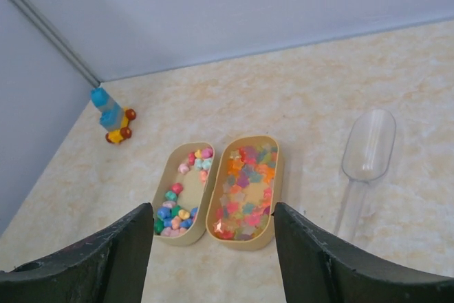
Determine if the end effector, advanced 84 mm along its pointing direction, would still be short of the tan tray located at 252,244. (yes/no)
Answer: yes
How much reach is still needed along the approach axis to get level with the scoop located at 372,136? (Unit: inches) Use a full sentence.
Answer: Along where the gripper points, the separation between its tips and the scoop located at 372,136 is 9.3 in.
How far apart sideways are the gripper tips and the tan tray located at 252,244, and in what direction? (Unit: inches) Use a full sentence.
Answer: The side-to-side move that centers the gripper on the tan tray located at 252,244 is 1.9 in to the right.
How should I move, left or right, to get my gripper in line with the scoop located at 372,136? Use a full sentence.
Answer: Relative to my fingers, the scoop located at 372,136 is on my right.
